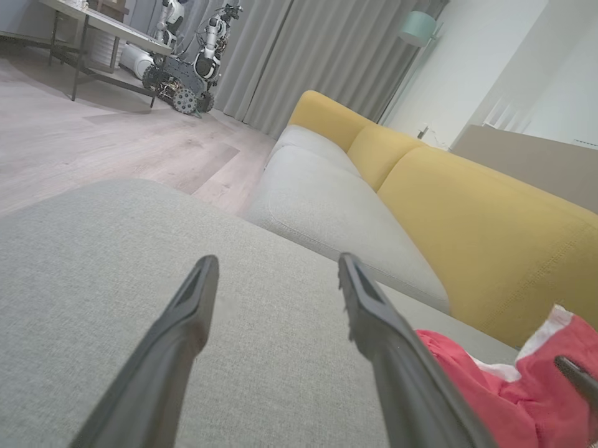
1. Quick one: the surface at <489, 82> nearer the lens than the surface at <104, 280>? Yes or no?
no
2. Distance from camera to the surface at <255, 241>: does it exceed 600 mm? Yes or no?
no
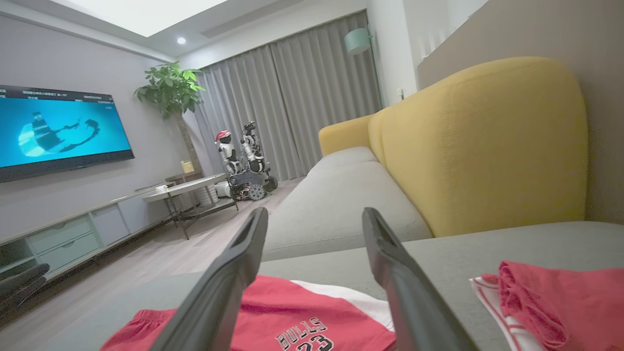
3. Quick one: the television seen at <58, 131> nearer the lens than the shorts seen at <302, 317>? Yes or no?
no
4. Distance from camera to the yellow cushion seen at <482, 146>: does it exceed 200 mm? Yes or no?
yes
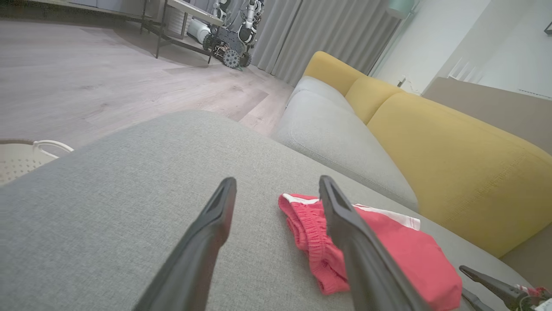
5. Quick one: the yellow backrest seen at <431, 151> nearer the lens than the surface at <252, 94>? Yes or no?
yes
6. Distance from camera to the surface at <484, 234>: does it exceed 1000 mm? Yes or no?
no
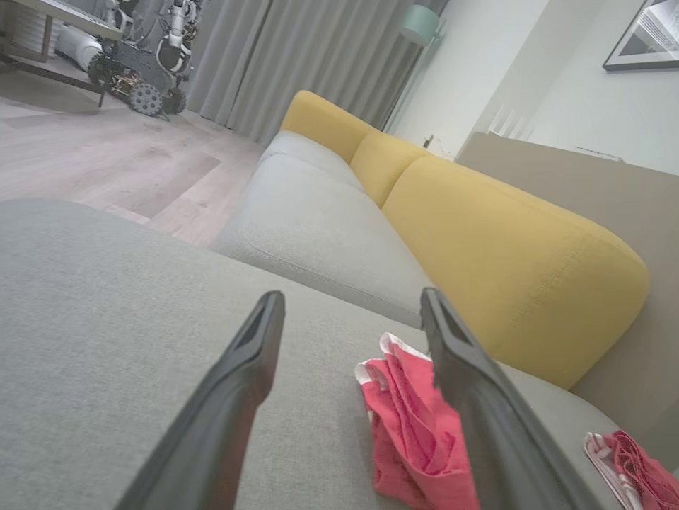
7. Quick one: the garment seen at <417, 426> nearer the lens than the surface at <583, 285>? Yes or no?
yes
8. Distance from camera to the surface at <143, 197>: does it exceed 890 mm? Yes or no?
yes
